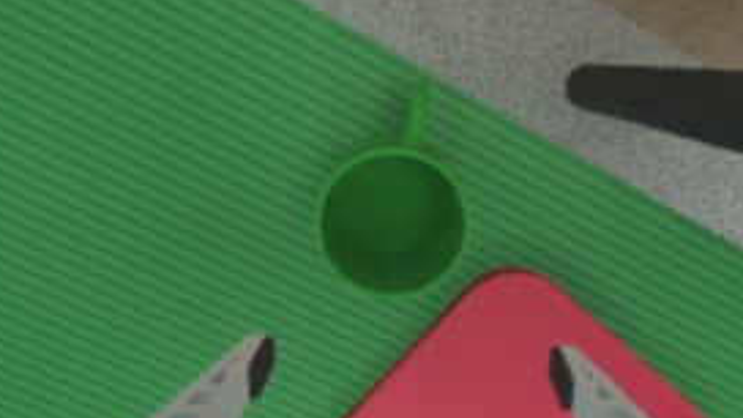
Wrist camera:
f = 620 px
how do i move the hand so it points straight at the tray at (487, 408), left/right and up/down
Options: left by 2.0 in; down by 7.3 in | right by 2.0 in; up by 7.3 in | left by 2.0 in; up by 7.3 in | right by 2.0 in; down by 7.3 in
right by 2.0 in; down by 7.3 in
How far is it, along the gripper's heading, from the fingertips to the tray at (487, 408)?
Options: 7.4 in | 10.6 in
10.6 in
Could you say whether the mug at (394, 211) or point (422, 282) is closer to the end effector tips?
Options: the mug at (394, 211) | point (422, 282)
point (422, 282)
How far left/right, up/down and in/out from the fingertips is point (4, 56)?
Options: right by 10.2 in; up by 2.6 in; forward by 10.2 in | left by 10.2 in; down by 2.6 in; forward by 10.2 in | left by 10.2 in; up by 2.6 in; forward by 10.2 in | right by 10.2 in; down by 2.6 in; forward by 10.2 in
left by 10.2 in; up by 2.6 in; forward by 10.2 in
